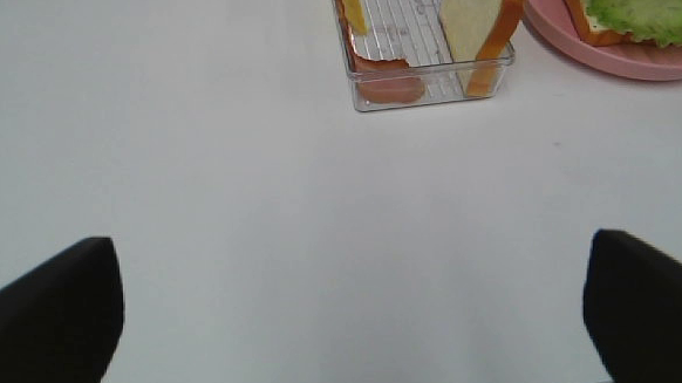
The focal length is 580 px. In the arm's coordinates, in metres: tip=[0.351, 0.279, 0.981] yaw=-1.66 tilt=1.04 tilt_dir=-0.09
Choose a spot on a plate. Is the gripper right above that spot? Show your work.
Plate: pixel (627, 60)
Going straight down, the gripper lands: below the picture
Offset right in the picture ≈ 0.235 m
Offset up in the picture ≈ 0.292 m
Picture right, in the arm's axes = (cos(yaw), sin(yaw)) = (cos(-1.66), sin(-1.66)) = (-0.089, -0.996)
Picture up, in the arm's axes = (-sin(yaw), cos(yaw)) = (0.996, -0.089)
Move = offset right × picture right + offset up × picture up = 0.235 × (-0.089, -0.996) + 0.292 × (0.996, -0.089) = (0.270, -0.260) m
Target = tip + move = (0.351, 0.279) + (0.270, -0.260) = (0.621, 0.019) m
Distance to move = √(0.270² + (-0.260)²) = 0.375 m
Lined up (within 0.02 m)? 0.375 ≥ 0.02, so no
